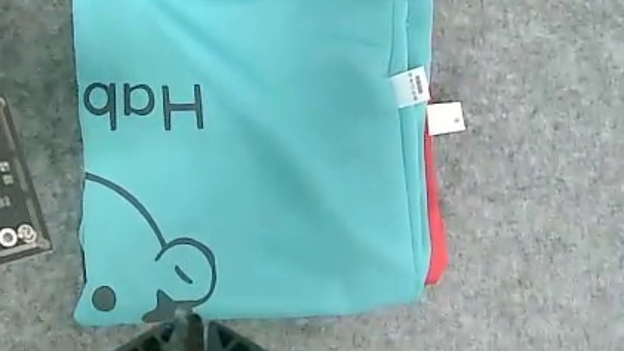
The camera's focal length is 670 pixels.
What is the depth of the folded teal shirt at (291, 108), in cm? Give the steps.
Actual size: about 16.9 cm
Endpoints: (79, 111), (459, 106)
Apparent size = sqrt((459 - 79)^2 + (111 - 106)^2) = 380 px
Distance = focal length * actual size / apparent size = 670 * 16.9 / 380 = 29.8 cm
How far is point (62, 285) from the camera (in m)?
0.290
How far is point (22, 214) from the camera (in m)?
0.155
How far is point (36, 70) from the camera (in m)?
0.292
